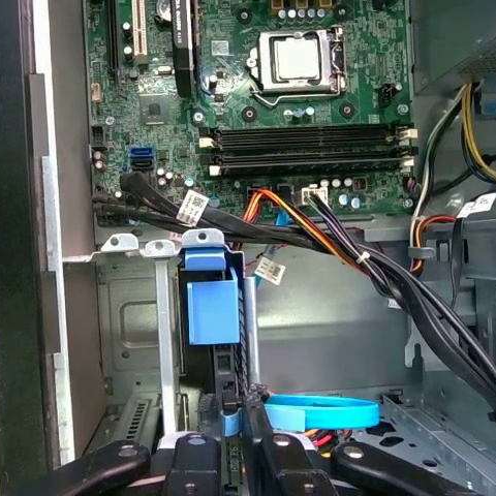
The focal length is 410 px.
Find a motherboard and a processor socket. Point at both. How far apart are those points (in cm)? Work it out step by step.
Motherboard: pixel (224, 98), depth: about 31.0 cm
Processor socket: pixel (296, 64), depth: about 30.8 cm
Offset in the image plane: about 5.9 cm
Depth offset = 31.0 - 30.8 = 0.2 cm
Distance = sqrt(offset in the image plane^2 + depth offset^2) = sqrt(5.9^2 + 0.2^2) = 5.9 cm
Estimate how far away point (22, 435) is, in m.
0.152
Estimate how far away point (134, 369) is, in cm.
32.5
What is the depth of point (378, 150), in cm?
30.7
